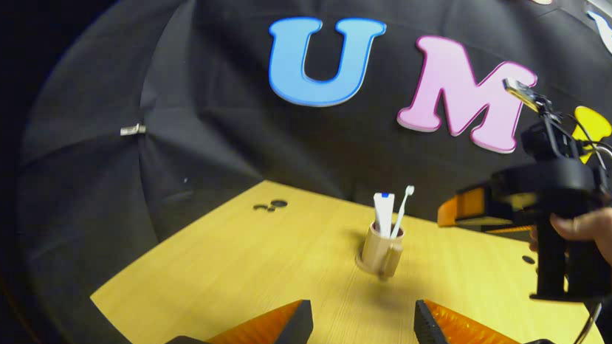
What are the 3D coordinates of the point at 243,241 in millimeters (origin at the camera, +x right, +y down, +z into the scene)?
(-151, 173, 509)

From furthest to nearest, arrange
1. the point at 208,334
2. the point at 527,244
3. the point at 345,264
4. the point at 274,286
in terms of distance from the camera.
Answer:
the point at 527,244 > the point at 345,264 > the point at 274,286 > the point at 208,334

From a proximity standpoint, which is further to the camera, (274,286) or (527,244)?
(527,244)

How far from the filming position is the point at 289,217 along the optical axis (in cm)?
64.6

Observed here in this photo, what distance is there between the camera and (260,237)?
1.757ft

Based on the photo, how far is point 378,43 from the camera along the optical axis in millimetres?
533

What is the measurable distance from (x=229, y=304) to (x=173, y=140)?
2.055 ft

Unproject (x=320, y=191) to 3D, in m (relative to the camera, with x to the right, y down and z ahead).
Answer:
(0.049, 0.075, 0.802)

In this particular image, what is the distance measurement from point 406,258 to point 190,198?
717mm

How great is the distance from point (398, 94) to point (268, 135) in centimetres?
41.4

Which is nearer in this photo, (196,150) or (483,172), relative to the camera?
(483,172)

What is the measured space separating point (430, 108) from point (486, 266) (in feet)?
1.68

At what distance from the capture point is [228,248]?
476mm

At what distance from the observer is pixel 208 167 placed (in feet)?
2.57

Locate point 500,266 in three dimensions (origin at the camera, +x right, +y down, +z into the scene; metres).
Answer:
(0.512, 0.283, 0.429)

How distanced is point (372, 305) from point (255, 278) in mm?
221

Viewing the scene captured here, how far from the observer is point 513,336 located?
0.654 ft

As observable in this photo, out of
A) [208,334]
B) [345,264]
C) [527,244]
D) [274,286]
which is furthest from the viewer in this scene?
[527,244]

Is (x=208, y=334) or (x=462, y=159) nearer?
(x=208, y=334)

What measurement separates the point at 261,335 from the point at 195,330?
271 mm

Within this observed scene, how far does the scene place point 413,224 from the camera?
0.67m

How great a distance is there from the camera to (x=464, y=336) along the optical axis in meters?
0.07

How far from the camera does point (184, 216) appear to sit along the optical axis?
0.75m
